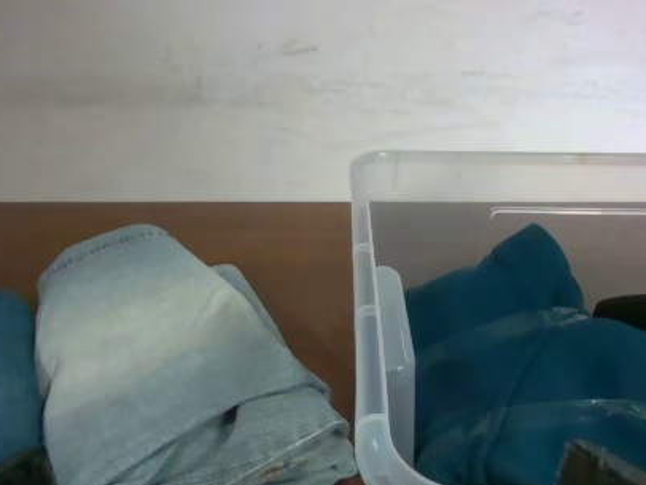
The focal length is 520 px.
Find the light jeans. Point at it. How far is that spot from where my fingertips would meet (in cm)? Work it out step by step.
Where the fingertips would meet: at (305, 470), depth: about 9.5 cm
Light jeans: at (198, 430), depth: about 26.0 cm
Forward = object depth - fingertip depth = 26.0 - 9.5 = 16.5 cm
Right of the fingertips: about -5.6 cm
Down from the fingertips: about 3.8 cm
Total distance = sqrt(forward^2 + right^2 + down^2) = sqrt(16.5^2 + (-5.6)^2 + 3.8^2) = 17.8 cm
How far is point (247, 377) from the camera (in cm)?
28.2
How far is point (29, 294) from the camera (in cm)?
45.7
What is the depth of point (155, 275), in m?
0.36
